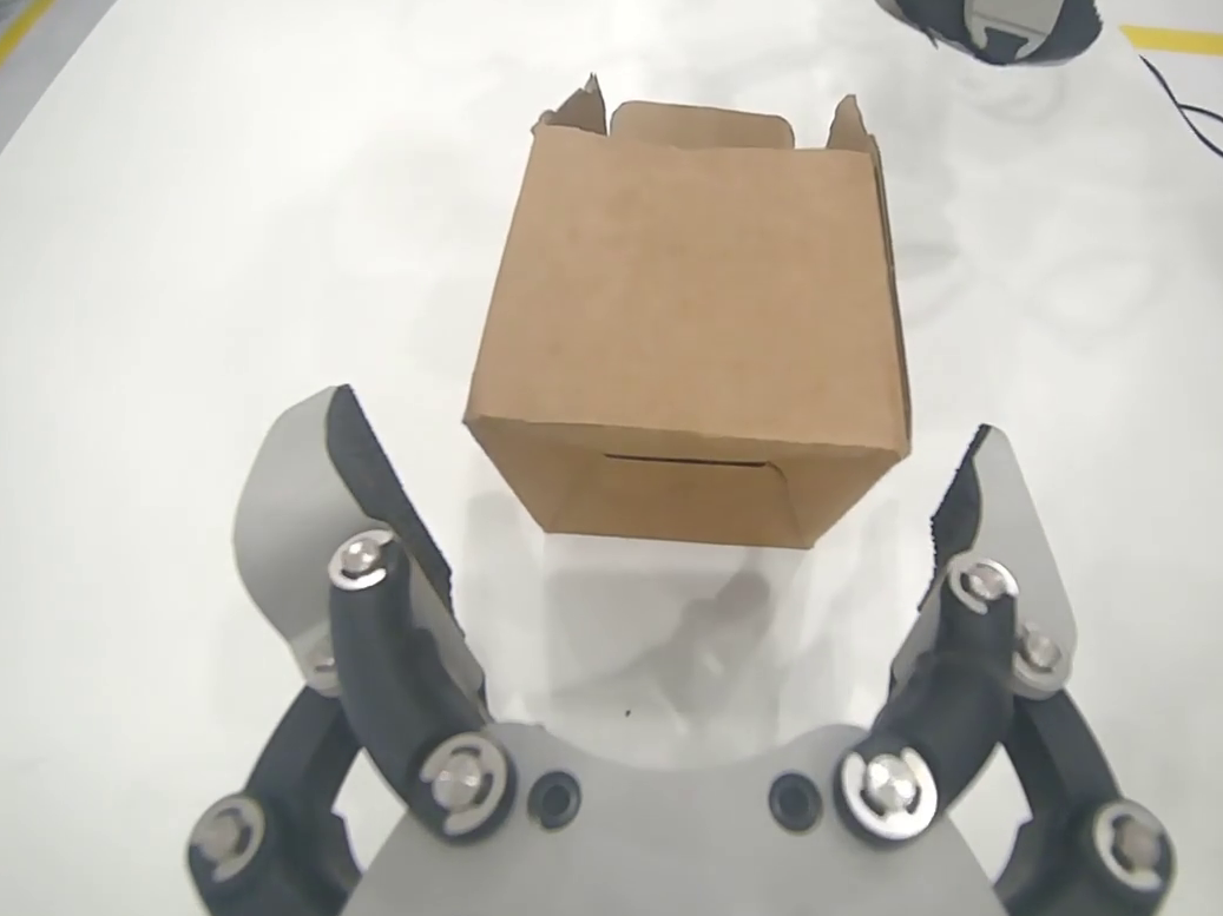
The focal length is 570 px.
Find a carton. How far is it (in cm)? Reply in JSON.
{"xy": [692, 303], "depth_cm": 9.9}
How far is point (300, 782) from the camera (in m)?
0.069
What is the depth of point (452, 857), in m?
0.052
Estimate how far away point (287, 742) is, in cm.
7.4
